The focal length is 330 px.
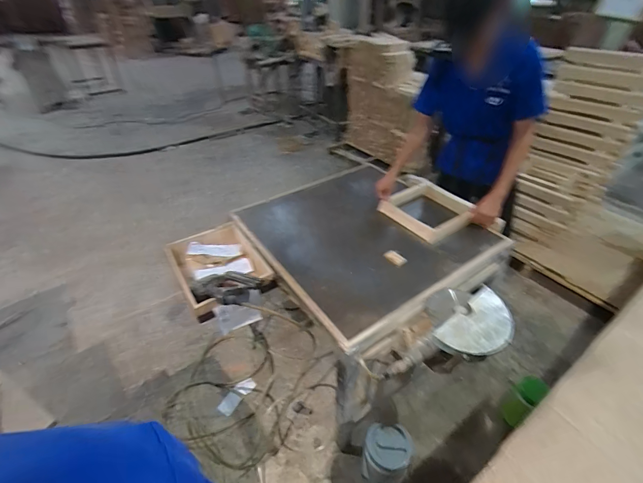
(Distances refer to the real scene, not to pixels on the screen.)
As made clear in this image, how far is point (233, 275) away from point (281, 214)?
1.171ft

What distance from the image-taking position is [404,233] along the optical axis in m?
1.311

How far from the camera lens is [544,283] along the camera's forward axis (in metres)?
1.884

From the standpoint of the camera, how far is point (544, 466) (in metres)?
0.444

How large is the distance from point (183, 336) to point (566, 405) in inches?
70.29

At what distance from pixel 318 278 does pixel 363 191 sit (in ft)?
1.902

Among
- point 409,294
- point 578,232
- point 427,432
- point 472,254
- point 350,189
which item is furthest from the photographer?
point 578,232

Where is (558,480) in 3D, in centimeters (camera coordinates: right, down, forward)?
(31.3, 31.5, 43.4)

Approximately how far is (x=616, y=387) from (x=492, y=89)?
3.492 ft

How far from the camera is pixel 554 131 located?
7.179 feet

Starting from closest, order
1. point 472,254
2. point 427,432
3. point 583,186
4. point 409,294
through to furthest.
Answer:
point 409,294 → point 472,254 → point 427,432 → point 583,186

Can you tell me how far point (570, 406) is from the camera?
50.0 centimetres

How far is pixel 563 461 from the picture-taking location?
17.66 inches

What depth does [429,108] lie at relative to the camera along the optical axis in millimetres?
1422

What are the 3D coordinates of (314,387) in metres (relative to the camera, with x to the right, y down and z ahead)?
(-0.032, 0.674, 1.525)

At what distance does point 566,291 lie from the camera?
5.949ft

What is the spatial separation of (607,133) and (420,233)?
5.612ft

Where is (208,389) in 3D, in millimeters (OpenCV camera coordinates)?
(-543, 709, 1582)

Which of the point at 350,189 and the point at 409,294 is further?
the point at 350,189

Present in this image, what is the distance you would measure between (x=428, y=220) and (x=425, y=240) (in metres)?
0.232

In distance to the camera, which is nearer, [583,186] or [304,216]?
[304,216]

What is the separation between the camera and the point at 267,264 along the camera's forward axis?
1.218 m

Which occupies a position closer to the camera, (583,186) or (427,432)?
(427,432)
